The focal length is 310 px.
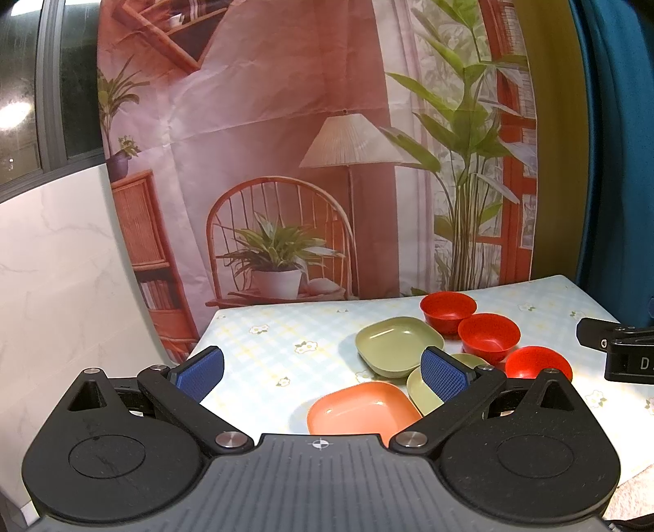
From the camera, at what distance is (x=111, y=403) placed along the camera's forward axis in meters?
0.065

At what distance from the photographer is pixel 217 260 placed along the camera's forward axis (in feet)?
2.804

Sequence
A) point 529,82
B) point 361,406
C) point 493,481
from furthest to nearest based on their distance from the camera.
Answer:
point 529,82
point 361,406
point 493,481

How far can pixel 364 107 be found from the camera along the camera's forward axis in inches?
24.79

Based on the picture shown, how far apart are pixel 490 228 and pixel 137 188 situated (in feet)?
3.316

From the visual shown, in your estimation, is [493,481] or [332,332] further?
[332,332]

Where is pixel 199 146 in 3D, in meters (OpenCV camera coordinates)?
(-0.325, -0.348, 0.717)

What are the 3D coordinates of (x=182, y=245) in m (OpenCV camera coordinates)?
(-0.416, -0.095, 0.846)

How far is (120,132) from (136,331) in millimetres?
755

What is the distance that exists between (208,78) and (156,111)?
18.4cm

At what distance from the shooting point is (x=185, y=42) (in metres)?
0.587

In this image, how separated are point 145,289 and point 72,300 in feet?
0.971

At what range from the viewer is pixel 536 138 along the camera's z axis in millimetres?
581

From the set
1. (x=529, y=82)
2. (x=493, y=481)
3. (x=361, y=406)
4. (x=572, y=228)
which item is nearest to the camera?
(x=493, y=481)

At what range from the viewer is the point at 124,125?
0.699 m

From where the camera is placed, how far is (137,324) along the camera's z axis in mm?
1058

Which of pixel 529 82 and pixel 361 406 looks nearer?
pixel 361 406

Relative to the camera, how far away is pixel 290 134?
2.233ft

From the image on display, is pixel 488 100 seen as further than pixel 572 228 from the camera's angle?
No

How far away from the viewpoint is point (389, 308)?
2.288ft

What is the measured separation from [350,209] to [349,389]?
45.2 cm

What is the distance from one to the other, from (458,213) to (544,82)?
0.473 m

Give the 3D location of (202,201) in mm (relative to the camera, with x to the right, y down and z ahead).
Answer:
(-327, -209, 782)
